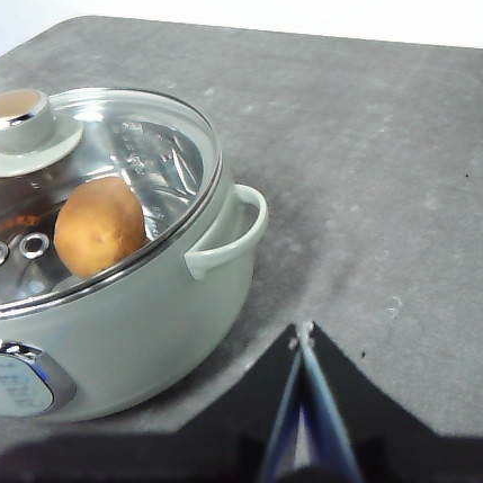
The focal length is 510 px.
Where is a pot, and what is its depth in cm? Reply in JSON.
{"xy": [104, 309], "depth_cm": 28.9}
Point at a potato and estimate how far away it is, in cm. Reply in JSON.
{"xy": [100, 224], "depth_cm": 36.9}
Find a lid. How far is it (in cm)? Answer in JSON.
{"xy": [30, 148], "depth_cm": 31.8}
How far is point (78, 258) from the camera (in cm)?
36.8
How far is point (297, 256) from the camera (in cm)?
46.5
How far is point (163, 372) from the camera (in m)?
0.344
